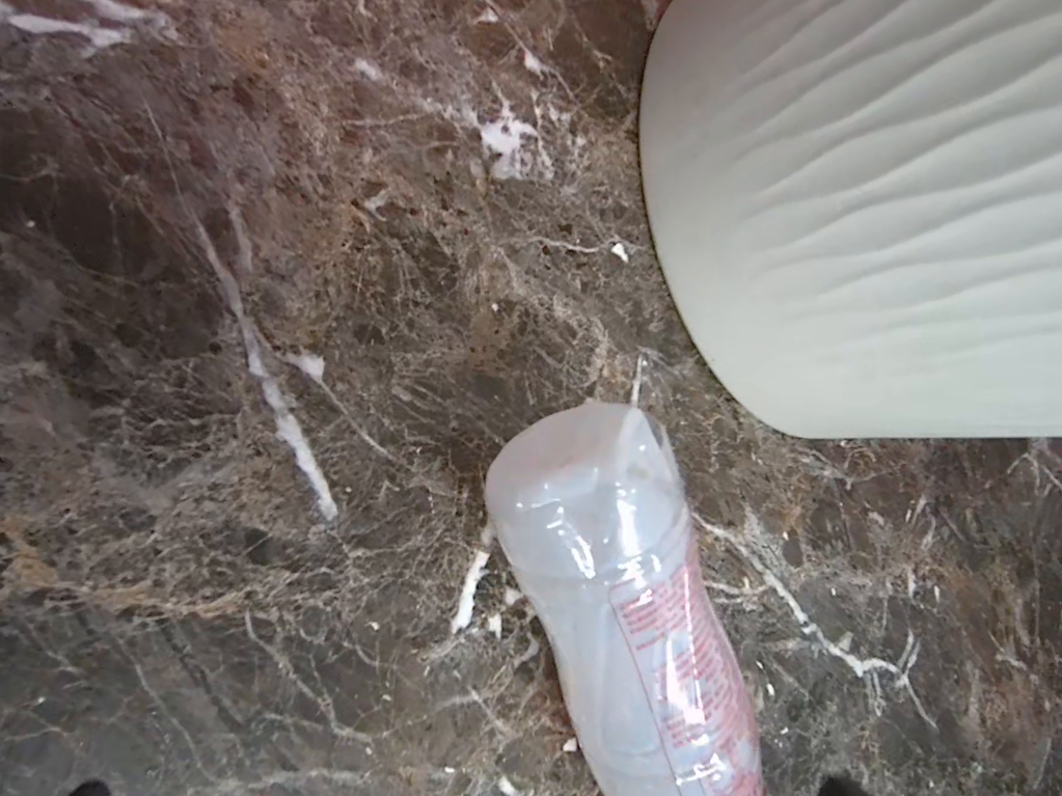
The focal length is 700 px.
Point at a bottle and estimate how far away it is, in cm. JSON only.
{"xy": [584, 493], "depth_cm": 18.0}
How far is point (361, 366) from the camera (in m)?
0.212
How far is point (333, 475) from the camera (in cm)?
20.3
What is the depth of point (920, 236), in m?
0.211
